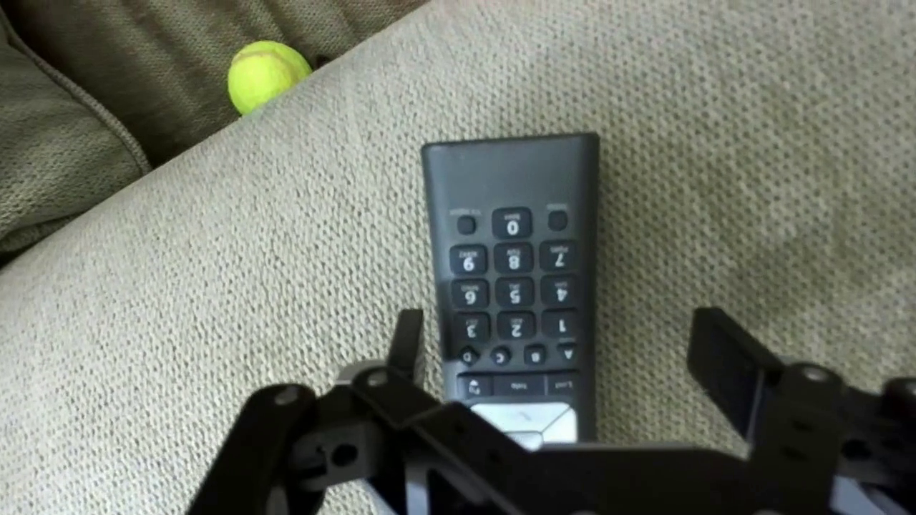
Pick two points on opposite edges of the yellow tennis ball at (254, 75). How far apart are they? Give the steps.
Actual size: about 5.5 cm
Edge pixels: (228, 92), (295, 50)
Size in the image = sqrt((295 - 228)^2 + (92 - 50)^2) = 79 px
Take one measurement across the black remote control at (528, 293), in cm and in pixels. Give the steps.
Actual size: about 4.4 cm
Edge pixels: (437, 299), (594, 289)
Size in the image = sqrt((594 - 437)^2 + (299 - 289)^2) = 157 px
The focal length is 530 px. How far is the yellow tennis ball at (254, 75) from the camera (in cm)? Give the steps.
Depth = focal length * actual size / size in the image = 530 * 5.5 / 79 = 36.9 cm
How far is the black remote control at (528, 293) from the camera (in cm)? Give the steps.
Depth = focal length * actual size / size in the image = 530 * 4.4 / 157 = 14.9 cm
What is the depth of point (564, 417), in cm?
15.3
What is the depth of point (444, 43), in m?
0.203
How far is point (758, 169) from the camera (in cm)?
15.9
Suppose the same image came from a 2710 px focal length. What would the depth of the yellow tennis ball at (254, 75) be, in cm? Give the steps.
Depth = focal length * actual size / size in the image = 2710 * 5.5 / 79 = 188.7 cm
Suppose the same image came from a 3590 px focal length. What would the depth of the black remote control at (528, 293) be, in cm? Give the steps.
Depth = focal length * actual size / size in the image = 3590 * 4.4 / 157 = 100.6 cm
